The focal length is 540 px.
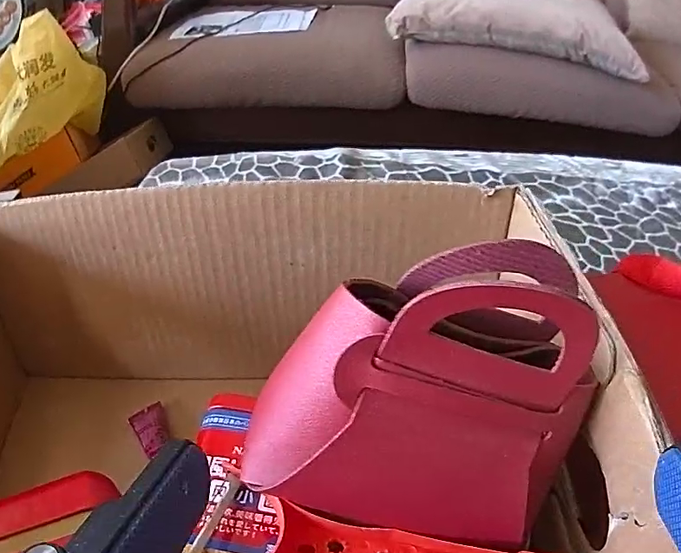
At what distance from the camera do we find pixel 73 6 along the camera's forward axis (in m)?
1.272

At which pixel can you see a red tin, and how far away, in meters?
[37, 513], 0.189 meters

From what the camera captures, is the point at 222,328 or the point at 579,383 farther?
the point at 222,328

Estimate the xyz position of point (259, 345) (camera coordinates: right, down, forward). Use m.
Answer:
(-0.051, 0.043, 0.332)

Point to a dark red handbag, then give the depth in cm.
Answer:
(436,418), 16.8 cm

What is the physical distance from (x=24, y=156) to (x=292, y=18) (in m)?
0.678

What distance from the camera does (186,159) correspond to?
617 millimetres

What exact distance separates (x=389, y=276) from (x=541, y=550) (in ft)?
0.556

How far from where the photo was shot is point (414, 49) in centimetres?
102.5

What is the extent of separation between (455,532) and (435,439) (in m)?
0.046

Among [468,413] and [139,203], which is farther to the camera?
[139,203]

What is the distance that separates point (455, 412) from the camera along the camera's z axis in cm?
16.8

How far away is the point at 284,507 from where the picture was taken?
19.2 centimetres

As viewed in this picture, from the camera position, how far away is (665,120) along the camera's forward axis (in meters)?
0.996

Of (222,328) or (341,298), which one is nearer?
(341,298)

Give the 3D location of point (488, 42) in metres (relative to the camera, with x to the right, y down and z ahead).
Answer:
(0.282, -0.475, 0.974)

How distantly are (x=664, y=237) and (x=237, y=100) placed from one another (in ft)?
2.811

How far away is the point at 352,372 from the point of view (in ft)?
0.540

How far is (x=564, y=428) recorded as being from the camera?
0.578 feet

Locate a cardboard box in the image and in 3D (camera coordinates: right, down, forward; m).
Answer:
[228, 244], at (-0.062, -0.017, 0.290)
